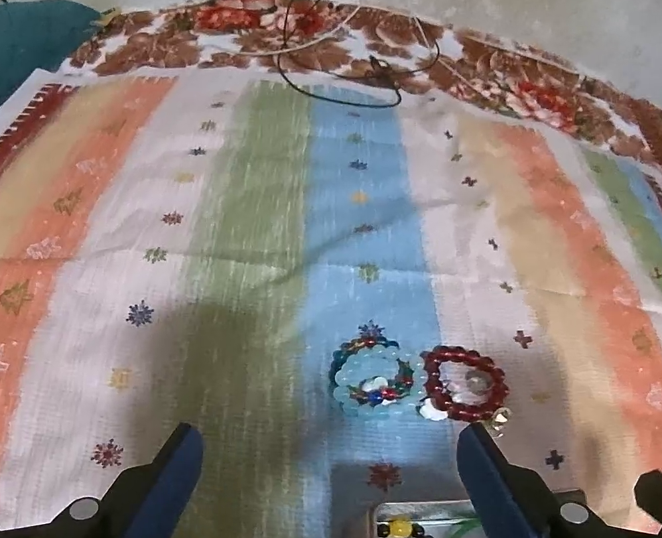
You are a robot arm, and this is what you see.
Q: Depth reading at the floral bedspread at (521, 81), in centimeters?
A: 74.7 cm
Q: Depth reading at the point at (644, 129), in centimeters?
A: 76.9 cm
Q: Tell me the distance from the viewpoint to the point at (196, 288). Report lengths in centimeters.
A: 32.1 cm
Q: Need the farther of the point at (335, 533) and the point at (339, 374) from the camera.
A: the point at (339, 374)
